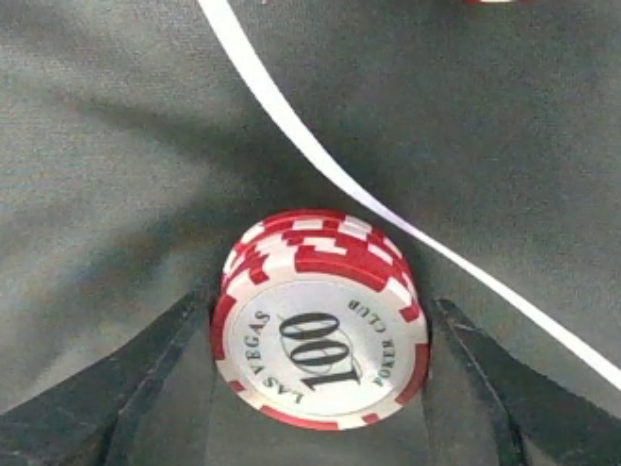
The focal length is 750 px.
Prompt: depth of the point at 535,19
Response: 0.121 metres.

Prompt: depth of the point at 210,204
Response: 0.149 metres.

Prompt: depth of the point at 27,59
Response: 0.137 metres.

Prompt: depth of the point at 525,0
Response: 0.120 metres.

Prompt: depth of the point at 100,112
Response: 0.141 metres.

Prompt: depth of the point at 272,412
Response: 0.143 metres.

